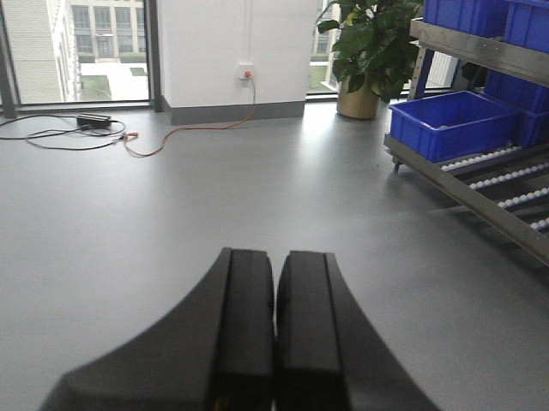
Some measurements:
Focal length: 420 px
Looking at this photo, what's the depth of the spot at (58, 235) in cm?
162 cm
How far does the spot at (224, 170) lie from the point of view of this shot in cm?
216 cm
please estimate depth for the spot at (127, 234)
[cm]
165 cm
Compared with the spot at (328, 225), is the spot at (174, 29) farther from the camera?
yes
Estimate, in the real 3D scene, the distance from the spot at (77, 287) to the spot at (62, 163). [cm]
93 cm
